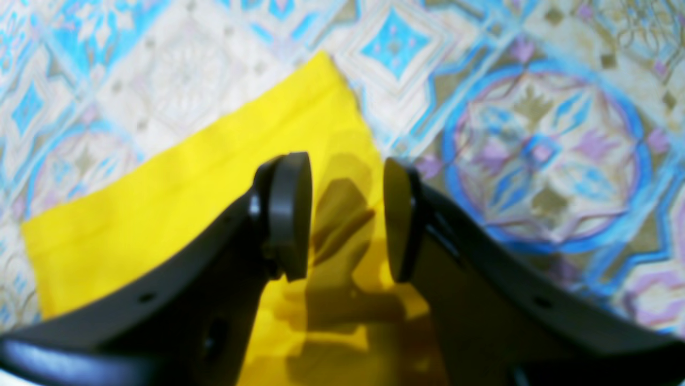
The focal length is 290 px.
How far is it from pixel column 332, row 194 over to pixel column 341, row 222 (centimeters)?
about 1.5 cm

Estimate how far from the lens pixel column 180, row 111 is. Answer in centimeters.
about 17.1 cm

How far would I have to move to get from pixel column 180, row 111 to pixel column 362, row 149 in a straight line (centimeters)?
about 11.0 cm

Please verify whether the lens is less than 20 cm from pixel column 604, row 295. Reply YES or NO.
YES

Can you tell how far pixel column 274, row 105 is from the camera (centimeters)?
about 16.2 cm

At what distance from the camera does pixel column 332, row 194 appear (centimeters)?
about 14.8 cm

